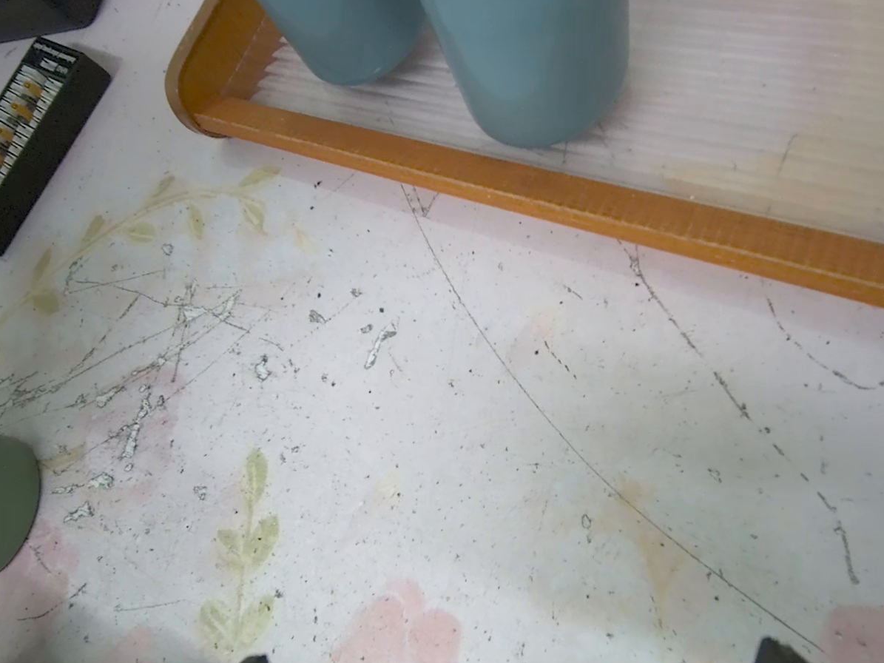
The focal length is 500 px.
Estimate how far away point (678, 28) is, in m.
0.233
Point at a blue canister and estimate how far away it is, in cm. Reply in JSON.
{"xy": [530, 22], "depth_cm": 16.3}
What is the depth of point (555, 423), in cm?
20.8
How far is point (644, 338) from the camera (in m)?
0.206
